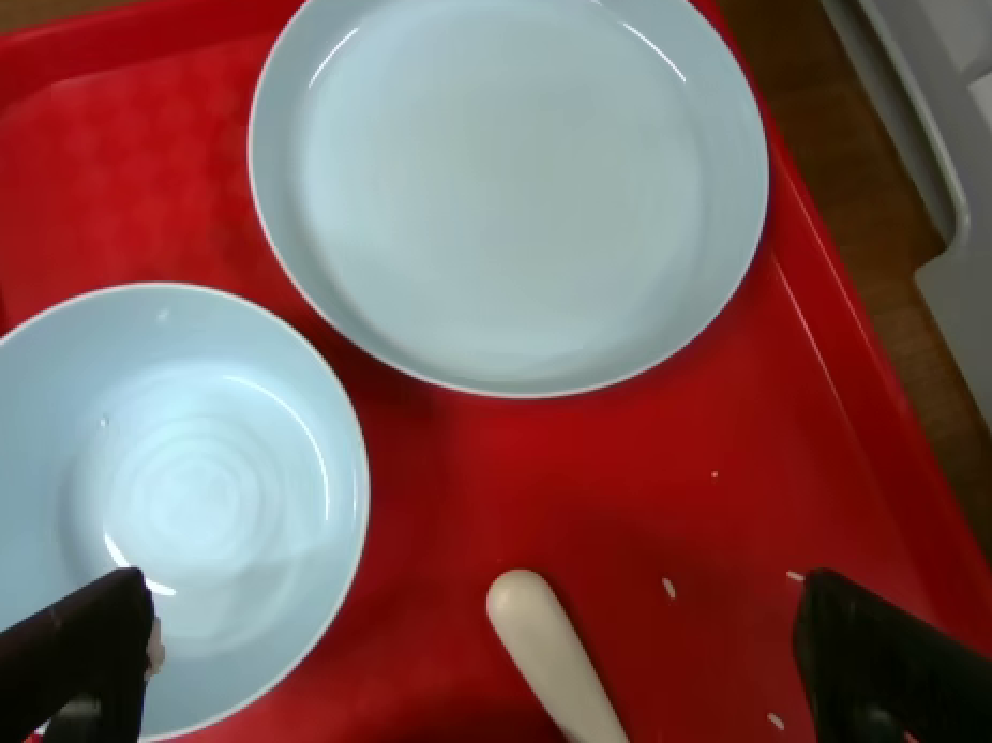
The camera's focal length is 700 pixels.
To center the gripper on the red serving tray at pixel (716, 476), go left or right?
=> right
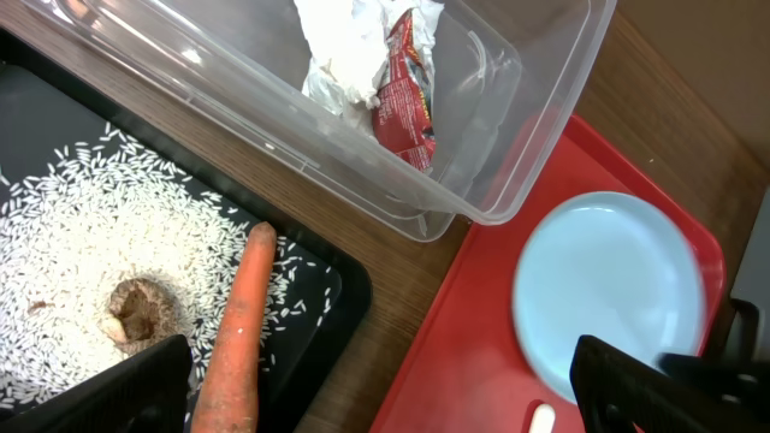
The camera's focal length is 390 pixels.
To center the gripper on the black tray at pixel (49, 100), go left or right?
=> left
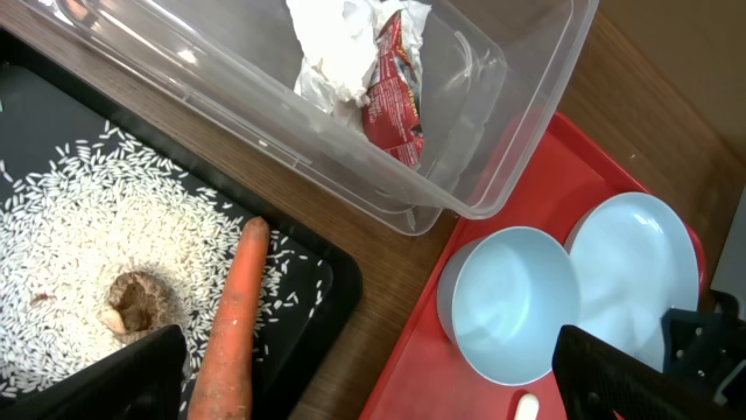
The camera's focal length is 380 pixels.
To center the gripper on the red serving tray at pixel (431, 389), go left or right?
=> right
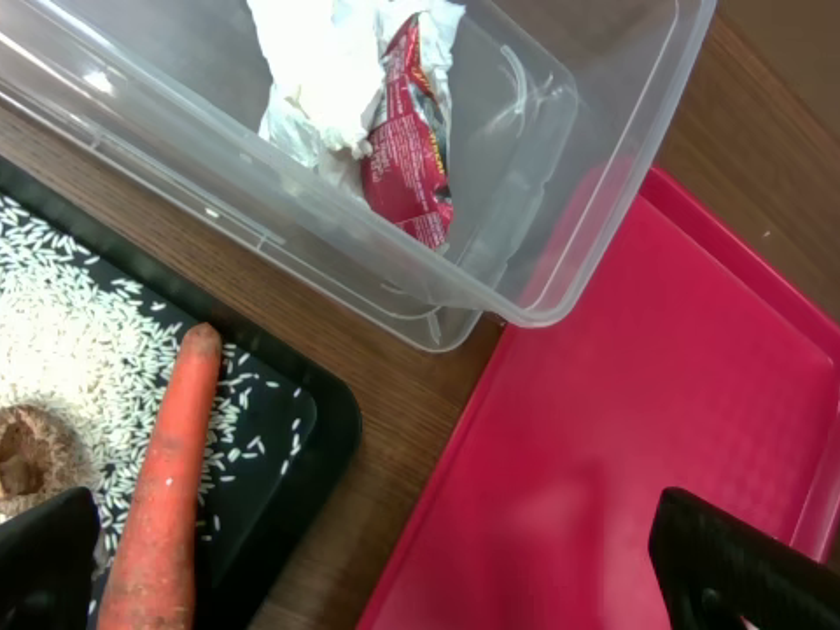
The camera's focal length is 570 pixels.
To center the gripper on the red wrapper, go left or right?
=> right
